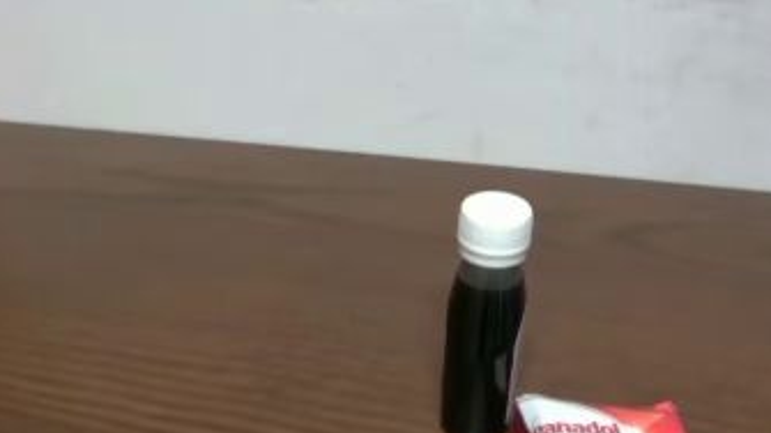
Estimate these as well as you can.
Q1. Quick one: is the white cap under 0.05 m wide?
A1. yes

